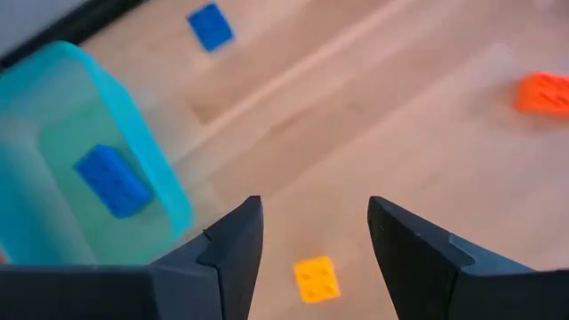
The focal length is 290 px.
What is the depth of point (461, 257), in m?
0.06
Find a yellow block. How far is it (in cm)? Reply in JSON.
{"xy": [317, 277], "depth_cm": 25.7}
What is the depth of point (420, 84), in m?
0.29
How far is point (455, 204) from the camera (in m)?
0.28
